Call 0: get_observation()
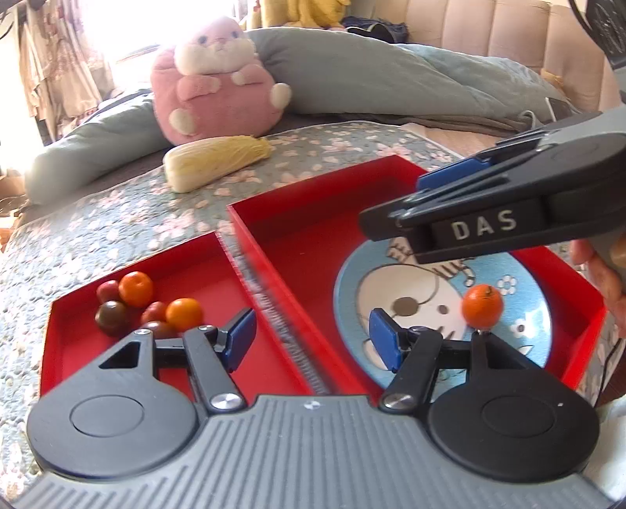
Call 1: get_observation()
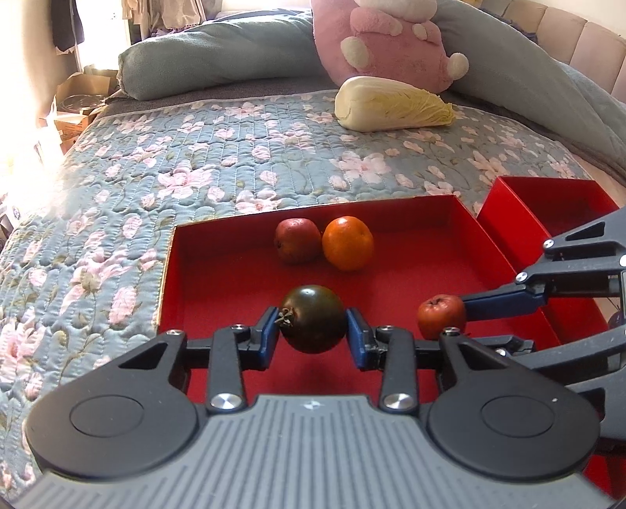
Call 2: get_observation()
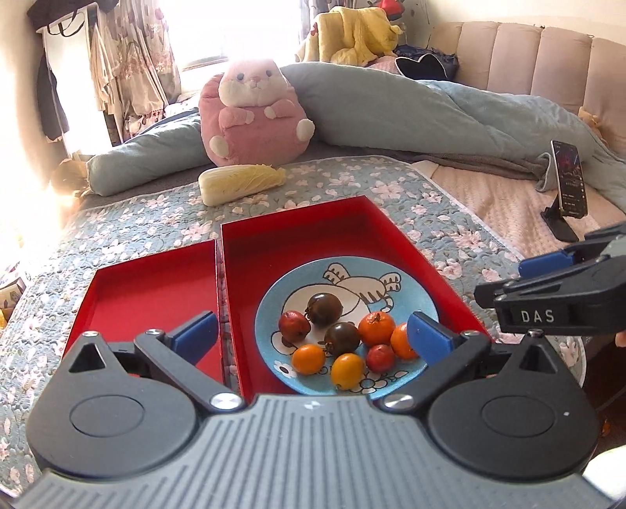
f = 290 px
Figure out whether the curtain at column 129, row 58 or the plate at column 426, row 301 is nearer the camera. The plate
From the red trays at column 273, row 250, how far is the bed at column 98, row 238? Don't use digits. Forty-six centimetres
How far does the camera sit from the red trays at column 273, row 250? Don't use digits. Forty-five centimetres
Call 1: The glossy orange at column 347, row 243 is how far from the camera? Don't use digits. Twenty centimetres
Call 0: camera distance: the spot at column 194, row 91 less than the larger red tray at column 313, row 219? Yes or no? No
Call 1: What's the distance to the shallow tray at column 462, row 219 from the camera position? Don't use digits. Twenty-three centimetres
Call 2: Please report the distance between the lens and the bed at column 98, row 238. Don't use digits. Fifty-five centimetres
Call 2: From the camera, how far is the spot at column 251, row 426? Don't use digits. Five centimetres
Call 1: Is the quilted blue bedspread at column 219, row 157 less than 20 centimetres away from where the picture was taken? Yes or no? No
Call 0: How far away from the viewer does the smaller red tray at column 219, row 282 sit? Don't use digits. Twenty-nine centimetres
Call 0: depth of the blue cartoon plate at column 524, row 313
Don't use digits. Twenty-two centimetres
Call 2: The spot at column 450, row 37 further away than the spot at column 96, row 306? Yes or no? Yes
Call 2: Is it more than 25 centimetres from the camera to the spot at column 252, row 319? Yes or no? Yes
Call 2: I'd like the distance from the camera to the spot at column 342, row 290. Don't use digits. Thirty-seven centimetres
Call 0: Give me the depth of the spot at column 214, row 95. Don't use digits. Fifty-four centimetres
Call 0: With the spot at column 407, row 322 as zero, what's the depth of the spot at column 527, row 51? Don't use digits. Sixty centimetres
